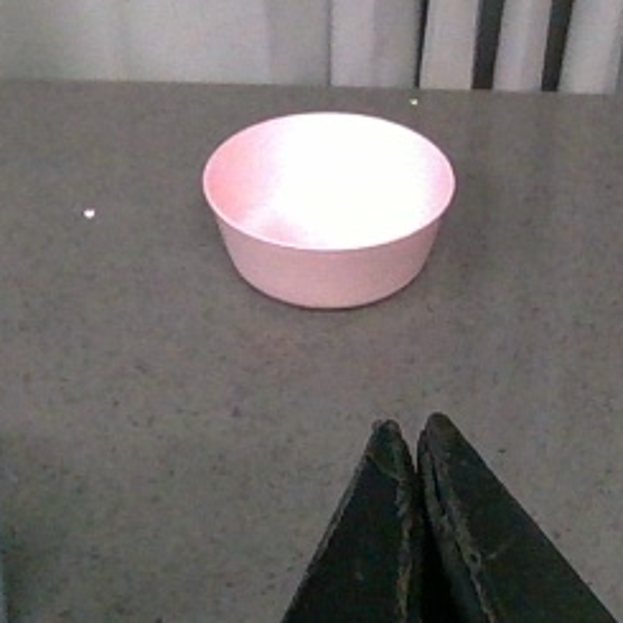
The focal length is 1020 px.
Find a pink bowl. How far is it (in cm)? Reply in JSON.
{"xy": [331, 204], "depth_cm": 53.8}
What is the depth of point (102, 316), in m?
0.476
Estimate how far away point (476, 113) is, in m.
0.649
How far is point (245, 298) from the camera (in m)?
0.487
